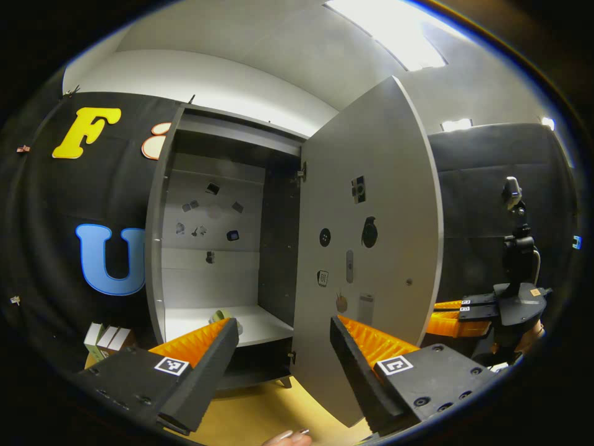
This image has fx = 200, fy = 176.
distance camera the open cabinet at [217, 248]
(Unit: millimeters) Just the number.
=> 646
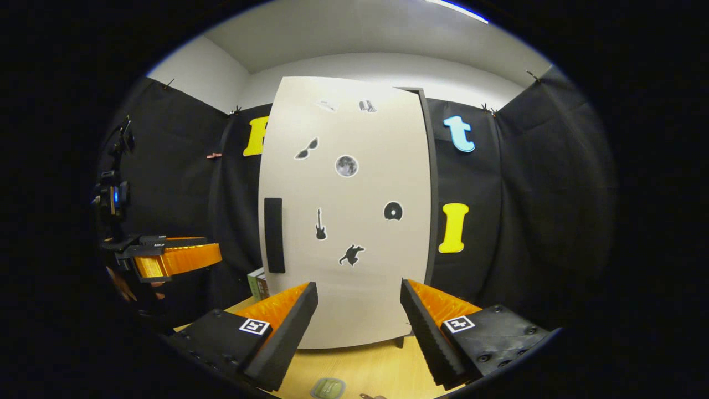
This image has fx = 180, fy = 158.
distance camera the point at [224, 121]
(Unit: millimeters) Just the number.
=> 943
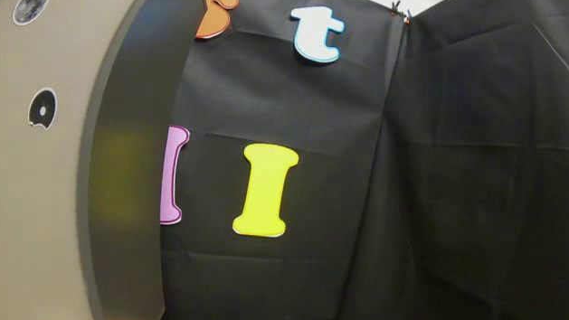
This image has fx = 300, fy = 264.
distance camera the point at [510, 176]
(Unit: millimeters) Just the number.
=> 475
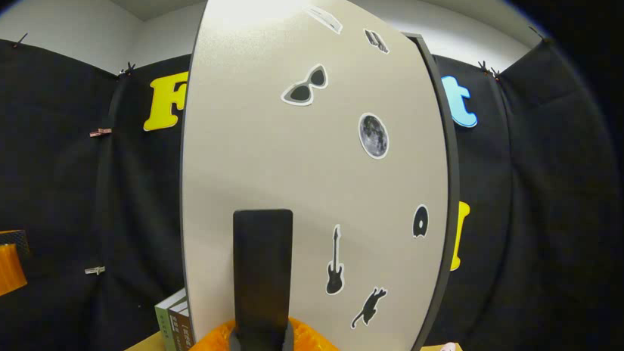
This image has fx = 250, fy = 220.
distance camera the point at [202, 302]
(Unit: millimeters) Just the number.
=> 109
